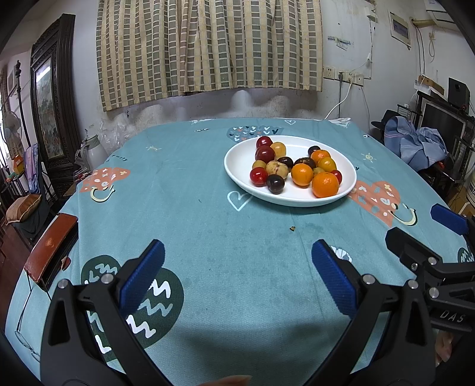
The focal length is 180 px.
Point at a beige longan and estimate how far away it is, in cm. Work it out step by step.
Location: (277, 168)
Edges: (266, 166), (288, 172)
Span in the image = √((288 - 266)² + (172 - 166)²) = 23 px
Real span ≈ 4.1 cm
Depth = focal length × real span / span in the image = 180 × 4.1 / 23 = 32.1 cm
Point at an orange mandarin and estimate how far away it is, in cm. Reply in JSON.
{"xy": [325, 185], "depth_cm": 25.8}
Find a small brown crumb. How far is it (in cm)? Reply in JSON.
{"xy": [292, 228], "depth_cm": 23.8}
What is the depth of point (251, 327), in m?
0.136
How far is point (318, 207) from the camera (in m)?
0.269
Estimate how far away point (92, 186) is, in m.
0.320
